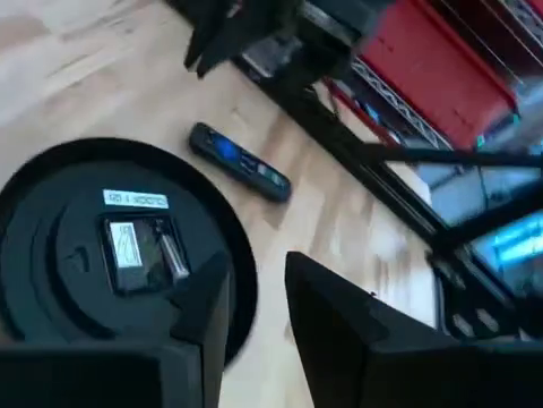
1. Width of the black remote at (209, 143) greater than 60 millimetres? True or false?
False.
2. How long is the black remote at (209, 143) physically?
141 millimetres.
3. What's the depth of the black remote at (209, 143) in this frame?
410 millimetres, roughly.
